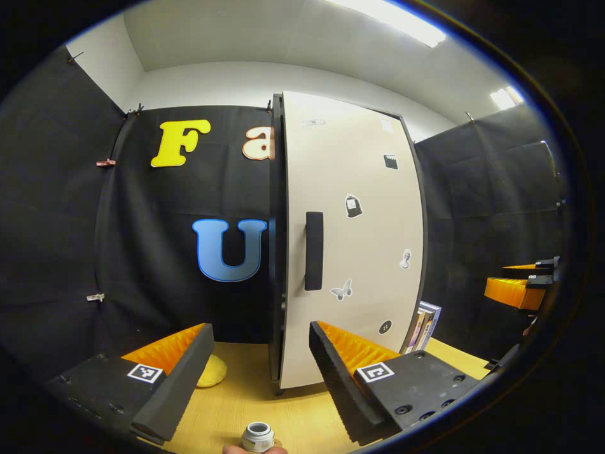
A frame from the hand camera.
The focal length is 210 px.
### 0.52 metres: is pixel (203,241) farther than that from the camera? (Y/N)
Y

### Pixel (392,166) or pixel (149,241), farther from camera?
pixel (149,241)

### How far back from the lens is pixel (251,75)? Report lengths in metres. Just the number.
0.98

### How far into the scene is pixel (144,297), counting from the camera? Report lengths in metres. Just the number.
0.67

